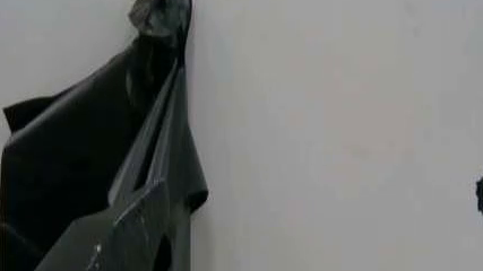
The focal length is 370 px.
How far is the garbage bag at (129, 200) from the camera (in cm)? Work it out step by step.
Physical size ≈ 22.2 cm
Opposite edges: (0, 196), (201, 203)
Size in the image = √((201 - 0)² + (203 - 196)²) = 201 px
Depth = focal length × physical size / size in the image = 370 × 22.2 / 201 = 40.9 cm
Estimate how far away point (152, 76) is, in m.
0.395
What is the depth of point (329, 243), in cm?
45.6
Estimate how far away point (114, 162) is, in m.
0.403
